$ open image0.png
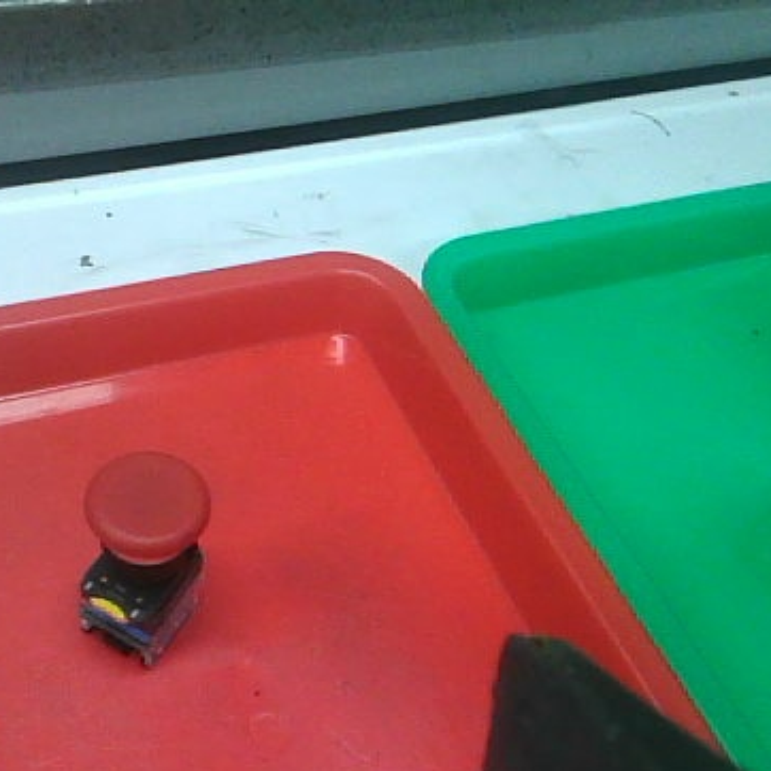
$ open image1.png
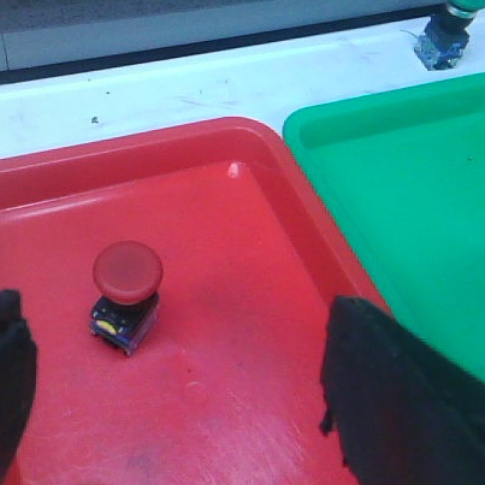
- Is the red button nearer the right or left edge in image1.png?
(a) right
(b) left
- b
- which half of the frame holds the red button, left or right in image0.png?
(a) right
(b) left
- b
